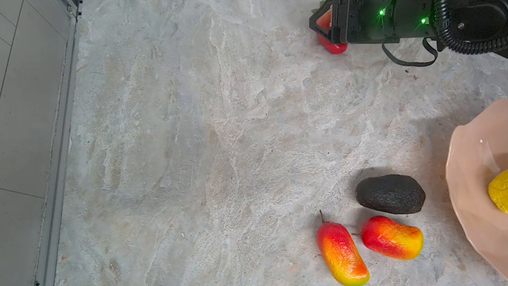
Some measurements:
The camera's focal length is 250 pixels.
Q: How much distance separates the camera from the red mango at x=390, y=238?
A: 32.0 cm.
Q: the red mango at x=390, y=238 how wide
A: 4.2 cm.
